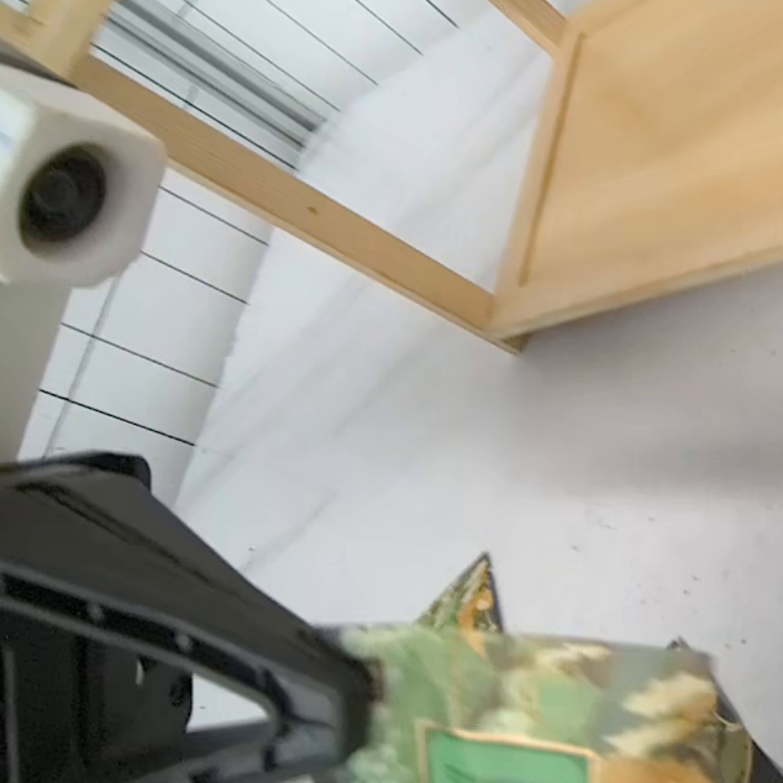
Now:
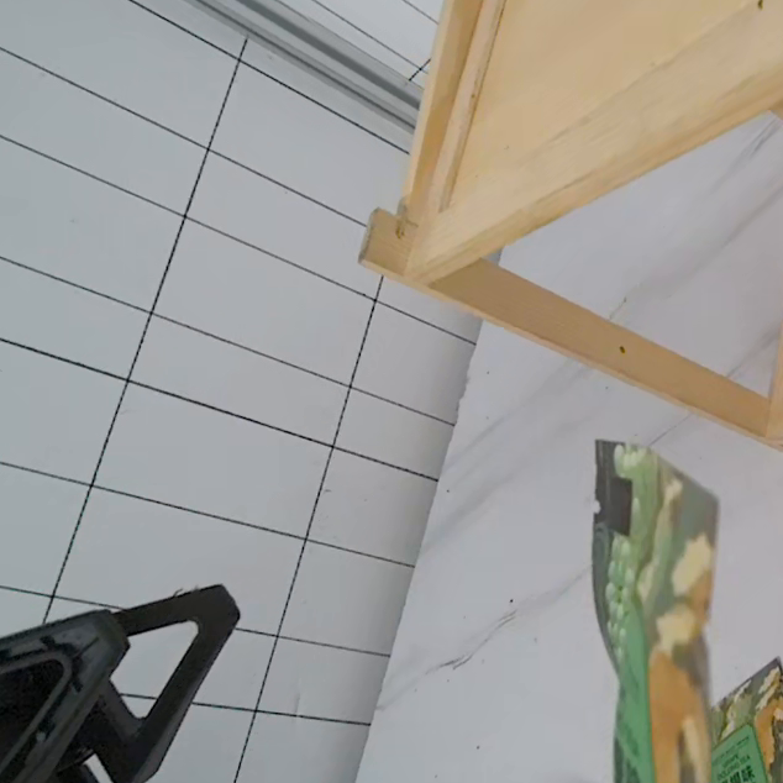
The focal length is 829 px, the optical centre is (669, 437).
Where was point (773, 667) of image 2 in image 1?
[482, 561]
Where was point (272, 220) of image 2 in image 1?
hidden
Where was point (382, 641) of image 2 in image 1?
hidden
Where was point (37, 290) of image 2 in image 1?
out of view
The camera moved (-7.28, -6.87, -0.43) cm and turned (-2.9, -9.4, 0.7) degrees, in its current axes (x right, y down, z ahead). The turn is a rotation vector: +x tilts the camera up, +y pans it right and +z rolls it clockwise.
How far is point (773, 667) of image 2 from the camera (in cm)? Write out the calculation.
Match in image 1: (482, 561)
Lens distortion: small, but non-square pixels can throw off triangulation
Depth ≈ 39.9 cm
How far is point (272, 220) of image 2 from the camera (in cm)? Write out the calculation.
Match in image 1: hidden, so can't triangulate
Depth ≈ 74.1 cm
